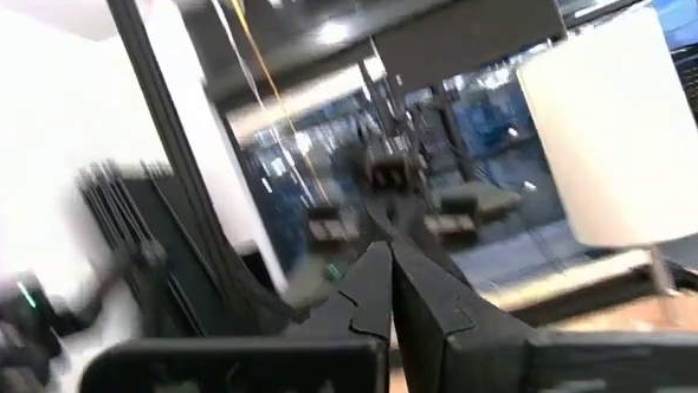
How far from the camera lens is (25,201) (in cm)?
245.7

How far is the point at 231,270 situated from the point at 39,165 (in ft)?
8.841

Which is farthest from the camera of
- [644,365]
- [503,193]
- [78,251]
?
[78,251]

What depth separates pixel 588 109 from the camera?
425 millimetres

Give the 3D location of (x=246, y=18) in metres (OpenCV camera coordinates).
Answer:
(-0.974, -1.697, 3.614)

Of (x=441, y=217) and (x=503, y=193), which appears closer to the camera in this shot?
(x=441, y=217)

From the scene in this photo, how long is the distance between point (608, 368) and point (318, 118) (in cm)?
371.4

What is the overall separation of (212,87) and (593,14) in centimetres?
346.5

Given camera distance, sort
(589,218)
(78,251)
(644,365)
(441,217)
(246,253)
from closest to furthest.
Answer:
(644,365) < (441,217) < (589,218) < (78,251) < (246,253)

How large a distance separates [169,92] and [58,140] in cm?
271.5

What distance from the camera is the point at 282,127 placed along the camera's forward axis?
3.728 metres

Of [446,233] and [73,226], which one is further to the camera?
[73,226]

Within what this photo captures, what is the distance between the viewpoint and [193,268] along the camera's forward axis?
9.950 feet

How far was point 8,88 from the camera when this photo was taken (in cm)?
256.5

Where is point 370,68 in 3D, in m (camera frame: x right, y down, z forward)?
(0.202, -1.181, 3.492)

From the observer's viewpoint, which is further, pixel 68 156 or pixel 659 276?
pixel 68 156

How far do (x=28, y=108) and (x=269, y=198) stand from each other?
1.955 meters

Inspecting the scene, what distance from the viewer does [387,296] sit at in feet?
0.237

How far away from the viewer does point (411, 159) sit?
43.8cm

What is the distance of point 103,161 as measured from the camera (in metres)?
2.831

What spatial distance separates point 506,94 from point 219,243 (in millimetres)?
3256

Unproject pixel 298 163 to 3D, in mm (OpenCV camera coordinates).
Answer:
(-490, -320, 3750)

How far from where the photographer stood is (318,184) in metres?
3.741
